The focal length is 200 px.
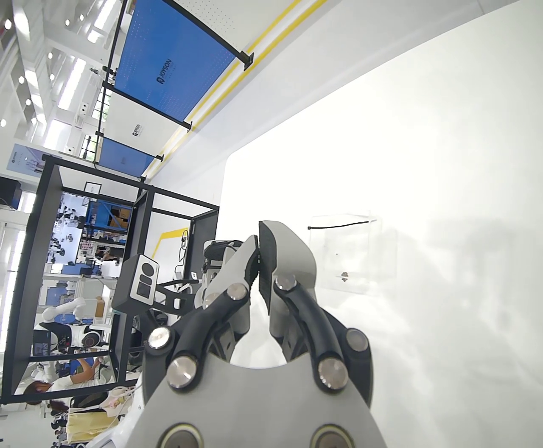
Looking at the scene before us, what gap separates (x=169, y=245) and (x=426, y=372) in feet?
9.646

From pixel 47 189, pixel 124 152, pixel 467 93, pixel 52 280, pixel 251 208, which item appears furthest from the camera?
pixel 124 152

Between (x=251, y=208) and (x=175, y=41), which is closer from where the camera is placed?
(x=251, y=208)

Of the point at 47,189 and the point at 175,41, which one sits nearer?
the point at 47,189

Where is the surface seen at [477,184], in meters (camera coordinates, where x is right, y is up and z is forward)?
(0.249, 0.039, 0.220)

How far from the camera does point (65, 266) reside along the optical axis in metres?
3.274

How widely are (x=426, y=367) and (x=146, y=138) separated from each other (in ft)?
14.100

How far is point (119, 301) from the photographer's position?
0.226m

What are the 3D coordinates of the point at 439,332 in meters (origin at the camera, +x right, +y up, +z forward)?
(0.198, -0.130, 0.215)

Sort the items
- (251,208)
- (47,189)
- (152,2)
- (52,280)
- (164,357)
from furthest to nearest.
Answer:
(52,280)
(152,2)
(47,189)
(251,208)
(164,357)

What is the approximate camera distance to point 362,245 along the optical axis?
304mm

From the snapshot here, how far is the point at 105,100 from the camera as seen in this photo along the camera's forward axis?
288.5 centimetres

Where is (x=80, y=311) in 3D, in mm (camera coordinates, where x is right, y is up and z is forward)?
(-2028, -1032, 2114)

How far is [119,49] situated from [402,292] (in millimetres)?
3402

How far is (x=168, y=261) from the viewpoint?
260.5cm

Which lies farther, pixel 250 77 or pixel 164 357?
pixel 250 77

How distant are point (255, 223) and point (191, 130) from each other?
10.559ft

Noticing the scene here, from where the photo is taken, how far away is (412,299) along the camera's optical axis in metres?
0.243

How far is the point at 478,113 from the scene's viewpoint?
231 mm

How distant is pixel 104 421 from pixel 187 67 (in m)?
3.393

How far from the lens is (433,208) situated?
0.248 meters

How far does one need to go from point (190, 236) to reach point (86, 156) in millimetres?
4400

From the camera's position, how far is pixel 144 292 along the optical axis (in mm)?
247
